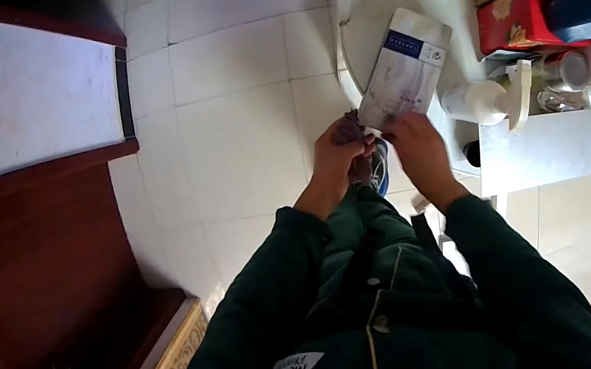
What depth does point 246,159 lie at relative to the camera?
1532 mm

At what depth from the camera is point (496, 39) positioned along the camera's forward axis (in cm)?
43.8

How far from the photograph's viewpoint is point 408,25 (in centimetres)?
43.9

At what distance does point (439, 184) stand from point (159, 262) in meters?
1.609

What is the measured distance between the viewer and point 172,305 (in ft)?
5.585

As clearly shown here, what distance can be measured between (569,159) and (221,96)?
136.9cm

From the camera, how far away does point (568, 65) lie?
34.1 cm

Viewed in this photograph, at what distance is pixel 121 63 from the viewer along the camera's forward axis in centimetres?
139.3

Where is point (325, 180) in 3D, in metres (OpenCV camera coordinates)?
(0.040, -0.005, 0.437)

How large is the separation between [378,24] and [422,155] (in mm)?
266

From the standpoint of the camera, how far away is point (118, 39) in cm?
141.2

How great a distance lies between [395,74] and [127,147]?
4.772ft

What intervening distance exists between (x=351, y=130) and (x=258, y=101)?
3.492ft

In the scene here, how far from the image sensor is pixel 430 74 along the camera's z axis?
1.483ft

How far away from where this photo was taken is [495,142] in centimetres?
46.4

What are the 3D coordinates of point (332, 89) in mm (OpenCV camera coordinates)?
(154, -412, 1376)

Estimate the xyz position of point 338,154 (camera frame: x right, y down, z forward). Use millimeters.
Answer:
(60, -41, 454)
